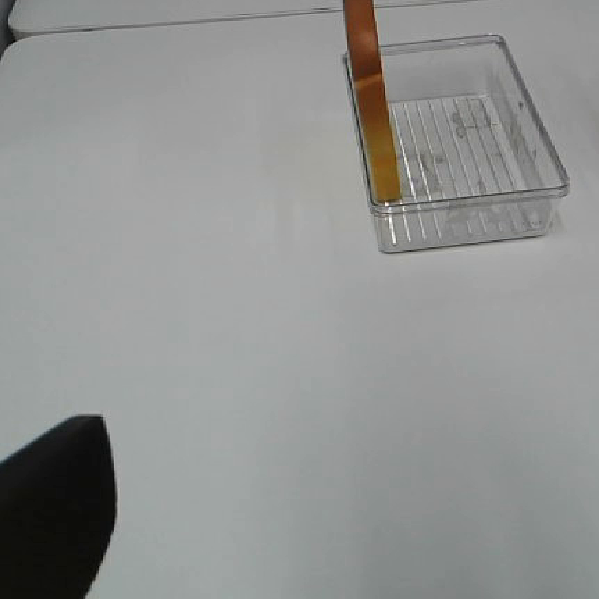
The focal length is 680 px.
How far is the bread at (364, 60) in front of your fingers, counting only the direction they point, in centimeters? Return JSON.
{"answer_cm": 36.3}
